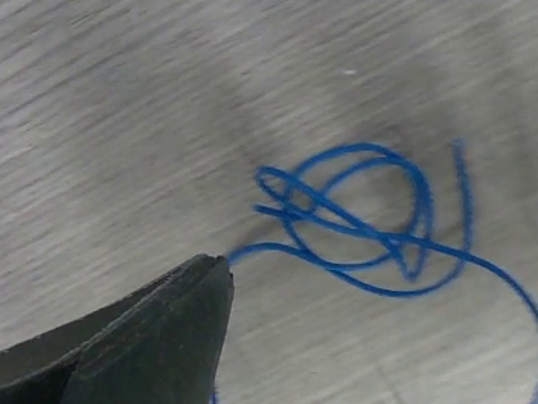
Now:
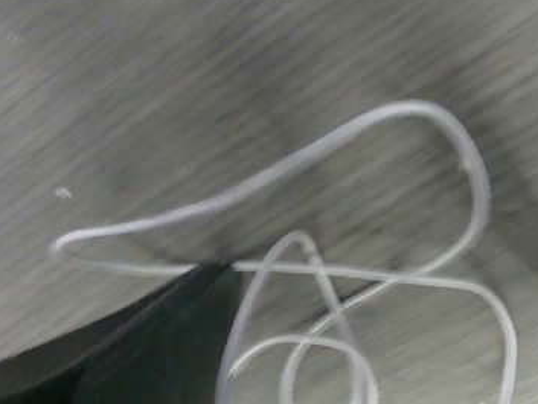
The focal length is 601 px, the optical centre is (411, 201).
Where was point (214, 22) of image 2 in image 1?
hidden
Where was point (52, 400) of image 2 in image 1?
on the gripper
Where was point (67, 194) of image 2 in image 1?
out of view
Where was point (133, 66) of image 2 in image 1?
hidden
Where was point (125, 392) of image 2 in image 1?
on the gripper
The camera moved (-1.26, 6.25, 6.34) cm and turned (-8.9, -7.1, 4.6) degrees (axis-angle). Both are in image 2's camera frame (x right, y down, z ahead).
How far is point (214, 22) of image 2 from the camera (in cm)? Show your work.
Same point in image 1: hidden, so can't triangulate
Estimated depth ≈ 12.4 cm
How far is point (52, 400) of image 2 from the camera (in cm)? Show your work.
Same point in image 1: it moves with the camera, so can't triangulate
Estimated depth ≈ 7.2 cm
